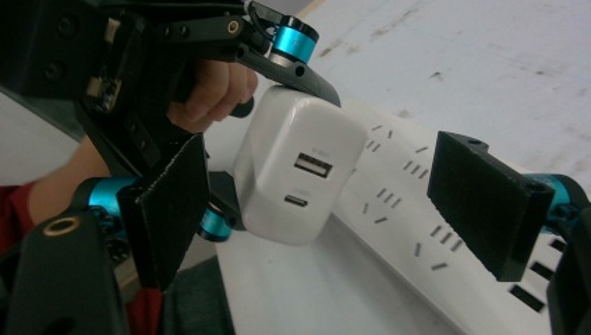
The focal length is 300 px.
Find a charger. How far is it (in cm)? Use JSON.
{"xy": [300, 150], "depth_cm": 9.8}
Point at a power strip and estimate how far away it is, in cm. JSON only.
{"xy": [385, 207], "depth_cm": 18.9}
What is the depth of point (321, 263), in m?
0.223
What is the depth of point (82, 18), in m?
0.131
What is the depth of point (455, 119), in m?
0.235
